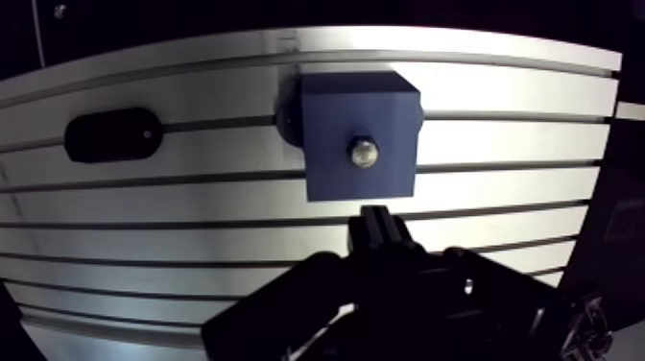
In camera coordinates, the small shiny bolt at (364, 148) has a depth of 23 centimetres.
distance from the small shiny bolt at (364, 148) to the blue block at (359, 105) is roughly 3 centimetres
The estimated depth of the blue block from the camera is 22 centimetres.
